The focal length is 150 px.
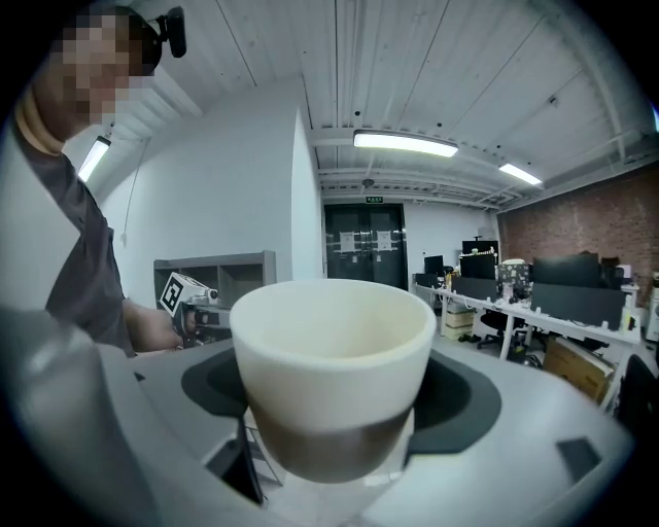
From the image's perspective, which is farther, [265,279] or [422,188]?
[422,188]

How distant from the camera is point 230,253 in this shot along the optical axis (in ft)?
2.71

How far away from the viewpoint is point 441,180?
2.35 m

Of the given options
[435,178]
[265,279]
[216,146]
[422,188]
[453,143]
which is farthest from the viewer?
[422,188]

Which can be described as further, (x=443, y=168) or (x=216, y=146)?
(x=443, y=168)

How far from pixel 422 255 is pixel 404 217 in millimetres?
1024

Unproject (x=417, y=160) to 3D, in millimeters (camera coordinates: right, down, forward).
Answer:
(1385, -1683, 2070)

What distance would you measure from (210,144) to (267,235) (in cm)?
97.3

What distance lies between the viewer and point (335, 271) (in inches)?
142.69

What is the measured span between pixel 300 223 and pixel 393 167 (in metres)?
2.32

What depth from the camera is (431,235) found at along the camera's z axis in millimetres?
3452

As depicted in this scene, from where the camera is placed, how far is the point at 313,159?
171.0cm

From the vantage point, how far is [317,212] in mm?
2019

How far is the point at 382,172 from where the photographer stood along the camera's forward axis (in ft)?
7.45

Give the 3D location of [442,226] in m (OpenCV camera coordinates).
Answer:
(2.809, -0.932, 3.444)

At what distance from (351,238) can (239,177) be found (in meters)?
2.98

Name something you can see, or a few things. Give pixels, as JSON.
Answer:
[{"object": "cup", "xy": [333, 360]}]

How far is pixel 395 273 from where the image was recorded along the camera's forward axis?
3.54 metres
